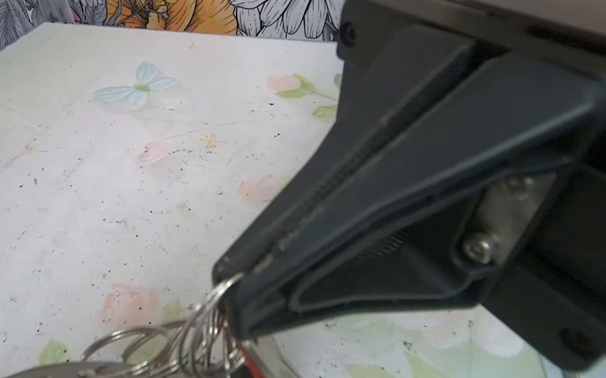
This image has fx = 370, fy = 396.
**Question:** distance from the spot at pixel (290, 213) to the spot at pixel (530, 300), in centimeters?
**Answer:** Approximately 7.3 centimeters.

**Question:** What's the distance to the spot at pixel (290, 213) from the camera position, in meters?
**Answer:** Looks like 0.076 meters.

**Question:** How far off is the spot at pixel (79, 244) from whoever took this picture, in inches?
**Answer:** Roughly 11.8 inches.

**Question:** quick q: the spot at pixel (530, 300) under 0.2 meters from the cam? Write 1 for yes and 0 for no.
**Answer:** 1

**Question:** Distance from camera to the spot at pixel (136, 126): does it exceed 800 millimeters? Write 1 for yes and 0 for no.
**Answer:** 0

